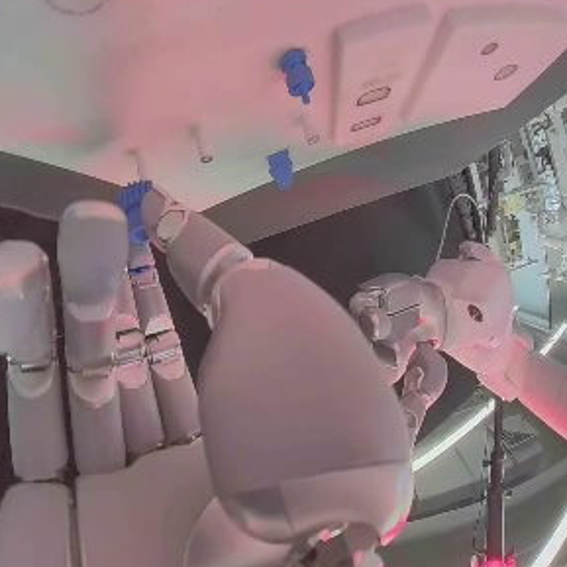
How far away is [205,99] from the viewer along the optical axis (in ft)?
0.41

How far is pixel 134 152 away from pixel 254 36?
0.315 feet

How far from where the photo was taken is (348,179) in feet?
1.29

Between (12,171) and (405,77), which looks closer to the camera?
(12,171)

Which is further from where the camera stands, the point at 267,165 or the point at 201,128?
the point at 267,165

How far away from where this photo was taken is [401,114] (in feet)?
0.68

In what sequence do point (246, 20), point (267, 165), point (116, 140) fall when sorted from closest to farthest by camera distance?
1. point (246, 20)
2. point (116, 140)
3. point (267, 165)

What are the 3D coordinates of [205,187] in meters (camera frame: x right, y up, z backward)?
(-0.074, 0.077, -0.244)

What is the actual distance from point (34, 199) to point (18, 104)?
98mm

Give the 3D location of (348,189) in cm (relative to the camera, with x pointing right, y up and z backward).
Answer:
(11.7, 13.0, -45.5)

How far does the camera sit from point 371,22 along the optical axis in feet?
0.34

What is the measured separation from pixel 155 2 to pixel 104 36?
0.02 m

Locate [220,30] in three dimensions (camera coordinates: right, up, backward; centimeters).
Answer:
(-2.0, 8.3, -8.7)

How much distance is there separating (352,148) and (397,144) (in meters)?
0.07

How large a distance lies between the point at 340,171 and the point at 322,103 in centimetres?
18.1

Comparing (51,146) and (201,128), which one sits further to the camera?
(201,128)

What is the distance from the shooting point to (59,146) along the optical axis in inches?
3.91

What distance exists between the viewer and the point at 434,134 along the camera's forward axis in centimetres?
28.4

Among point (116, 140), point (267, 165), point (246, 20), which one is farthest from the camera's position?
point (267, 165)

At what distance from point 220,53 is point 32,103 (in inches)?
3.39

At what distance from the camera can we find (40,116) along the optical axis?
0.07 metres

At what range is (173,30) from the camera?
3.03 inches

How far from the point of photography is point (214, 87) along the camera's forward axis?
0.12 meters
